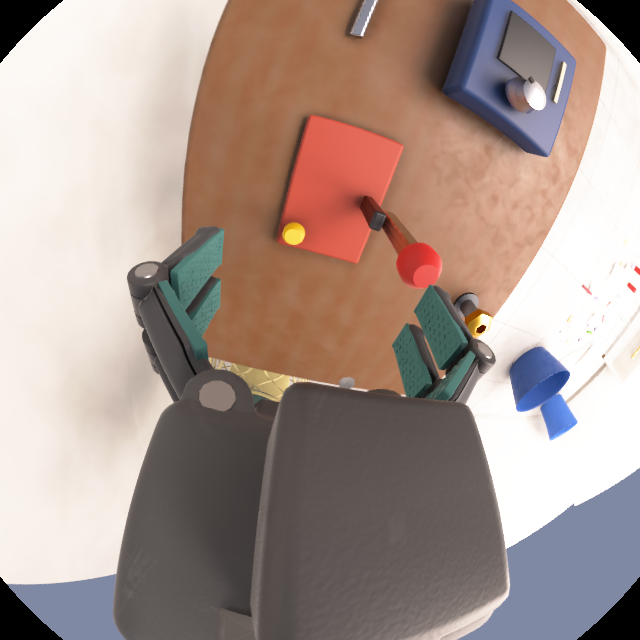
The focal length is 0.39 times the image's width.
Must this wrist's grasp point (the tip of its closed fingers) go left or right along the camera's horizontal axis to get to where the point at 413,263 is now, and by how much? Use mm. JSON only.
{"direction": "right", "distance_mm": 60}

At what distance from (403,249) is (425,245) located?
1.6 centimetres

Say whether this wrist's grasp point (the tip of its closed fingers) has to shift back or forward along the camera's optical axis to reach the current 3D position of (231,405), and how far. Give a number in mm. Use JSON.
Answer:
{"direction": "back", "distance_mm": 88}

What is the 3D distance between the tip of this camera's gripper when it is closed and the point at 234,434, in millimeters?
102

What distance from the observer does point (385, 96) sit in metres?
0.201

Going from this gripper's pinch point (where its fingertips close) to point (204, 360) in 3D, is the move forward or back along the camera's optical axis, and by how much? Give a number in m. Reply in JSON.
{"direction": "back", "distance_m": 0.075}

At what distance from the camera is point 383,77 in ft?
0.604

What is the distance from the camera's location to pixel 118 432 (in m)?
0.711

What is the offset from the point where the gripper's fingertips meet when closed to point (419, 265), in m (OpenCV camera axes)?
(0.063, -0.020, 0.011)

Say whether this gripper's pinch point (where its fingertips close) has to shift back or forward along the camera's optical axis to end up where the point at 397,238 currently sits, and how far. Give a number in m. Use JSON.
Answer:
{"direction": "forward", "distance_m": 0.054}

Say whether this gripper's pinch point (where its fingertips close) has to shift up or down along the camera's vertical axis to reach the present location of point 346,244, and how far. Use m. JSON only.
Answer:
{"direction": "up", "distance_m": 0.088}

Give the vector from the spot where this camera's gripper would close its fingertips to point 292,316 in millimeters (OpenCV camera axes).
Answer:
(-48, 8, 289)

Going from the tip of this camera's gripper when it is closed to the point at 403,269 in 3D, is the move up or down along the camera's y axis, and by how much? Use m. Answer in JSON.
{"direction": "up", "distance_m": 0.019}

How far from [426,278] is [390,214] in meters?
0.116

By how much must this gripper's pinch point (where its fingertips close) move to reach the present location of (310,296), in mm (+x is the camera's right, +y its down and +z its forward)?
(-16, -23, 261)

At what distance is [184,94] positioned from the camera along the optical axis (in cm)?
54.6

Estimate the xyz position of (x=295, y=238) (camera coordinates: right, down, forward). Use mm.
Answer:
(-30, -100, 292)

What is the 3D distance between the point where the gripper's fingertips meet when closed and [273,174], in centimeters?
22.8

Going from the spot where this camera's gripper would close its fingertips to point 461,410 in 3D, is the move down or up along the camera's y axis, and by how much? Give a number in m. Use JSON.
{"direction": "down", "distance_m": 0.029}
